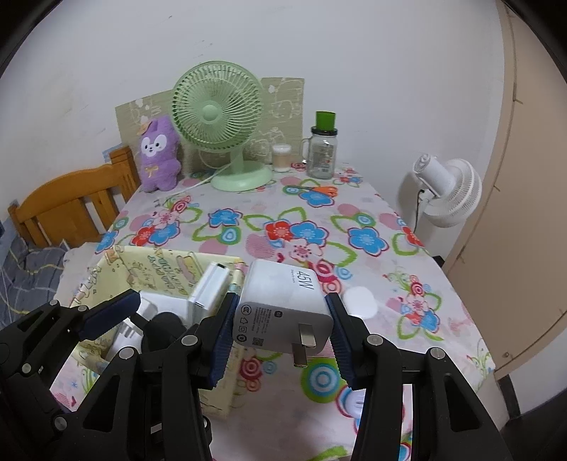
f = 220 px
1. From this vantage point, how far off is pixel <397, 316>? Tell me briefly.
I'd say 265 millimetres.
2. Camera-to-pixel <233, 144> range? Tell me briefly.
Somewhere near 441 millimetres.
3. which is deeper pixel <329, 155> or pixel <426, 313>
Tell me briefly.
Looks like pixel <329, 155>.
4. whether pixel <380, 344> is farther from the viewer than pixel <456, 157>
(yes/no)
No
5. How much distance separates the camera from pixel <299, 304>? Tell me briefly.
I'd estimate 98 millimetres.
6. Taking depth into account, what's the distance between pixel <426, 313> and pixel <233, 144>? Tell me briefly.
Estimated: 492 millimetres.
